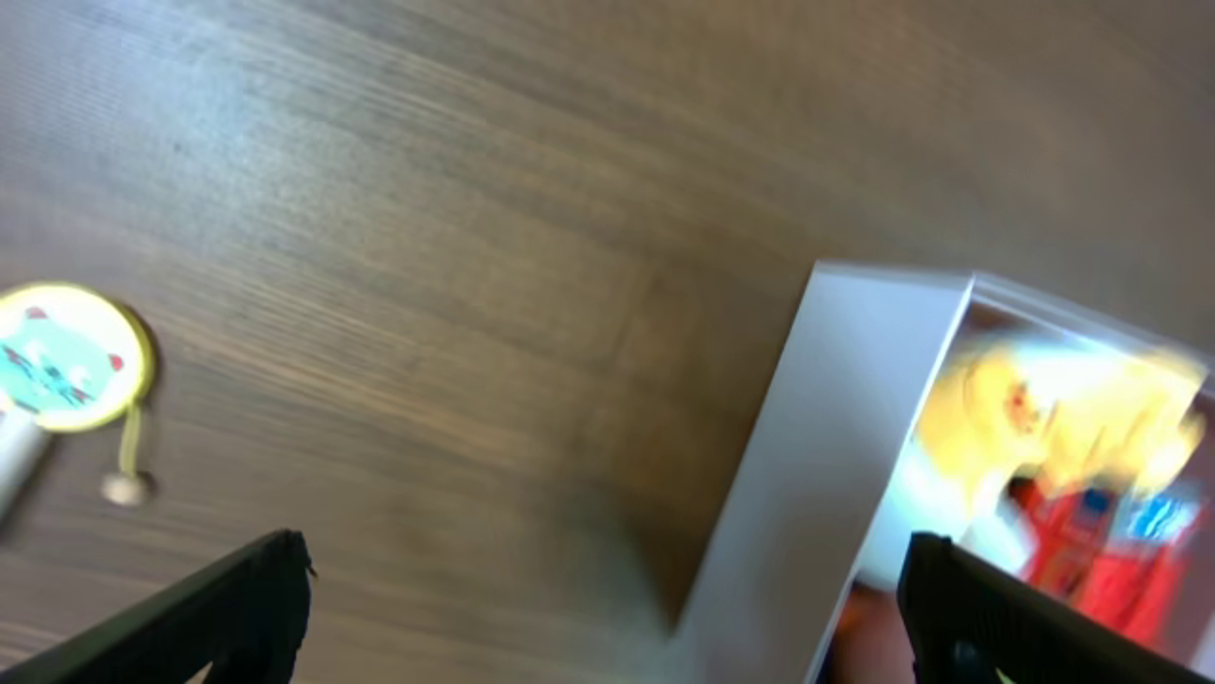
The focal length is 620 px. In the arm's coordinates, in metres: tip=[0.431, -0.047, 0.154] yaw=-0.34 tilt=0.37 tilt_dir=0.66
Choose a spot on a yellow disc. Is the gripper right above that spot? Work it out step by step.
Yellow disc: at (78, 361)
Going straight down, the gripper lands at: (526, 365)
Error right in the image: about -0.157 m
Error up in the image: about 0.008 m
Image right, in the arm's axes = (cos(yaw), sin(yaw)) = (cos(-0.34), sin(-0.34)) = (0.943, -0.333)
Image up, in the arm's axes = (-sin(yaw), cos(yaw)) = (0.333, 0.943)
Move = error right * image right + error up * image up = -0.157 * (0.943, -0.333) + 0.008 * (0.333, 0.943) = (-0.145, 0.060) m
Target = tip + move = (0.431, -0.047) + (-0.145, 0.060) = (0.286, 0.013) m
Length of the move = sqrt((-0.145)^2 + 0.060^2) = 0.157 m
Lined up (within 0.02 m)? 0.157 >= 0.02, so no
